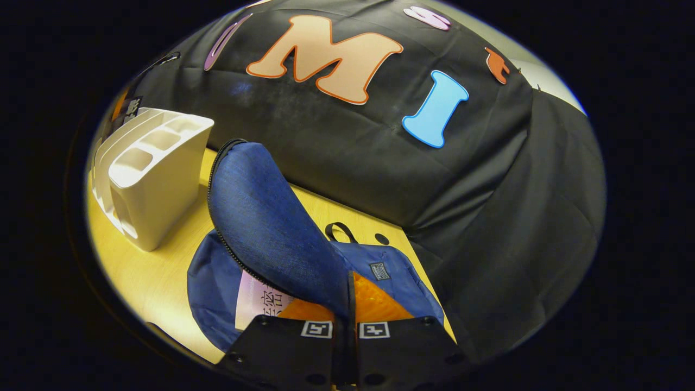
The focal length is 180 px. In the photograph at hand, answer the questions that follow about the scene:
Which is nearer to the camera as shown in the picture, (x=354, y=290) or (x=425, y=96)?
(x=354, y=290)

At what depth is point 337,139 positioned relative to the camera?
48.2cm

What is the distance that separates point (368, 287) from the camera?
116 mm

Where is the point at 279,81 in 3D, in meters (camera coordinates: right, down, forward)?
(-0.199, -0.388, 0.361)

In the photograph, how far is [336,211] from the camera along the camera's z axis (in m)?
0.552

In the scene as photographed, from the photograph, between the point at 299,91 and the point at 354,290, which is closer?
the point at 354,290

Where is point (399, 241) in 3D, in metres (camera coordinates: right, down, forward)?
(0.174, 0.161, 0.572)

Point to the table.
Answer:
[146,277]

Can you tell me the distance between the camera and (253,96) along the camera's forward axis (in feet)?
1.242

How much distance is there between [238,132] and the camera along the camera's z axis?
1.451ft

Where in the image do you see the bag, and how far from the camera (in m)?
(214, 288), 0.147 m

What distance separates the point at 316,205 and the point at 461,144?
560 millimetres

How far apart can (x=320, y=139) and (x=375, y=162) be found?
18.6 cm

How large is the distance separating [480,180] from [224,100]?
3.337ft

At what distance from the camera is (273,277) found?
8.0 centimetres

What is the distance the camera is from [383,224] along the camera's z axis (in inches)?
24.71

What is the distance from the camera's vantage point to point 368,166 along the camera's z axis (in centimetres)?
53.3

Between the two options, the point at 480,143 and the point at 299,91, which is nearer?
the point at 299,91

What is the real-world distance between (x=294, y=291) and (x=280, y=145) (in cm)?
50.1
